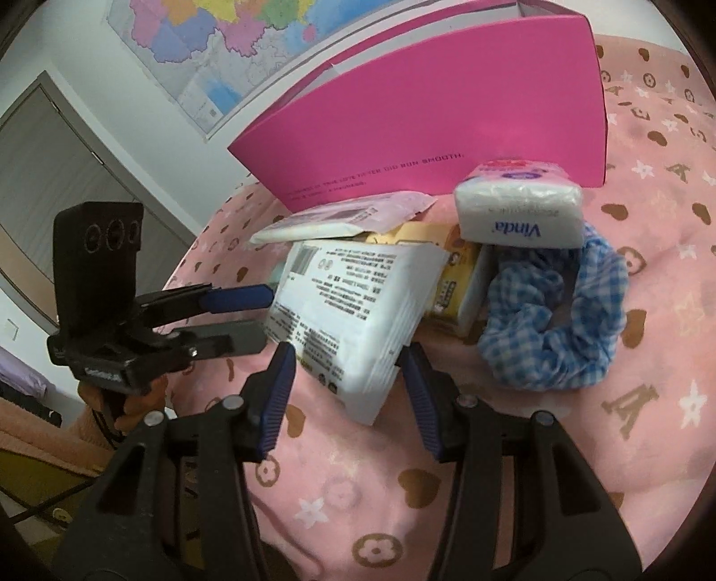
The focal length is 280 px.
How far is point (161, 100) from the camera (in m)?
0.563
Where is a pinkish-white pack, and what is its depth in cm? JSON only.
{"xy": [340, 219], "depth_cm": 15.8}
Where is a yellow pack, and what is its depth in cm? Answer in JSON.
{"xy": [452, 277], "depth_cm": 11.1}
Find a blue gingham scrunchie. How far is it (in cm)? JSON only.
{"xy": [560, 313], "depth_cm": 8.8}
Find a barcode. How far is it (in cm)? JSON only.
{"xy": [304, 261], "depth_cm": 17.3}
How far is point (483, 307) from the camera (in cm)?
11.5
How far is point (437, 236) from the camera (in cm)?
12.8
